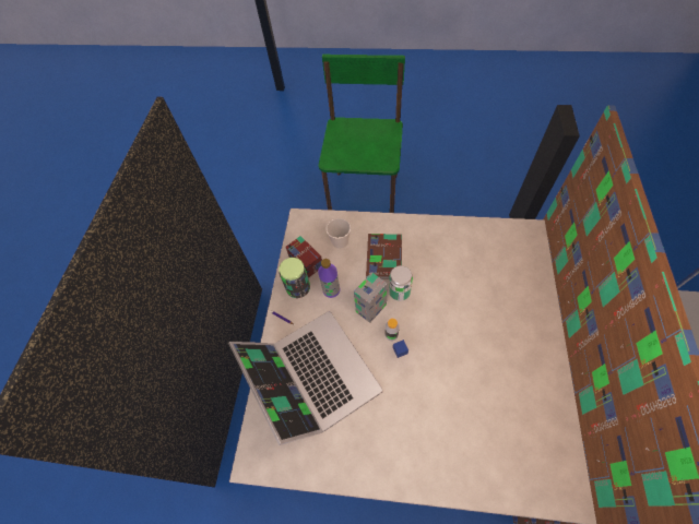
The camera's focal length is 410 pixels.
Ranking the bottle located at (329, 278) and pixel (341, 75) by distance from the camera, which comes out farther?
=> Pixel (341, 75)
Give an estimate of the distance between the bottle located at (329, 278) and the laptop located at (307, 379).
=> 0.32 m
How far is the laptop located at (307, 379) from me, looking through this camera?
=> 1.30 m
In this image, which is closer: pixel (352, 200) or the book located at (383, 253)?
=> The book located at (383, 253)
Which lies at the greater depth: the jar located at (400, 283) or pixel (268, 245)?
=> Pixel (268, 245)
